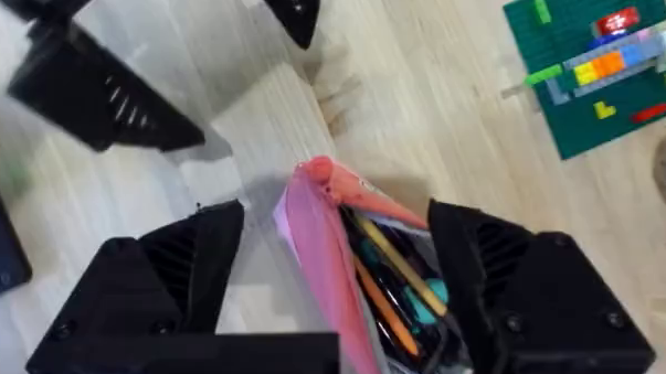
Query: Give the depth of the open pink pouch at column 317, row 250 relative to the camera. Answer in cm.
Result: 30.7 cm.
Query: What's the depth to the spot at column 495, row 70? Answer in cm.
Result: 38.6 cm.
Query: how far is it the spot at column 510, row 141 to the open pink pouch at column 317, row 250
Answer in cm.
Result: 22.0 cm.
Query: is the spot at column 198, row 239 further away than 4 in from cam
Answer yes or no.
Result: Yes.
